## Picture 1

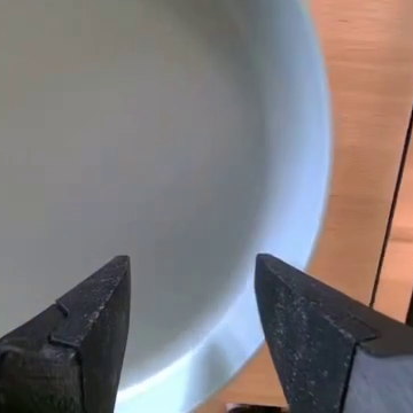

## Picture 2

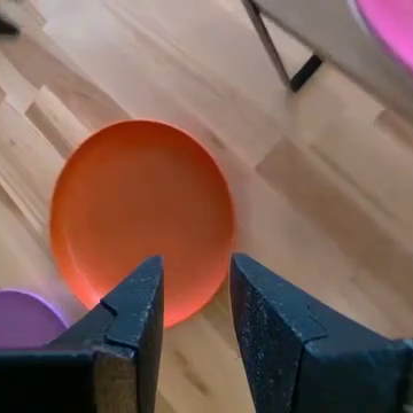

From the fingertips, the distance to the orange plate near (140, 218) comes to 27.0 cm.
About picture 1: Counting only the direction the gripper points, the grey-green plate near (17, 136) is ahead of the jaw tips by 4.4 cm.
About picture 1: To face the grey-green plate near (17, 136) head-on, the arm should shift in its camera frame up.
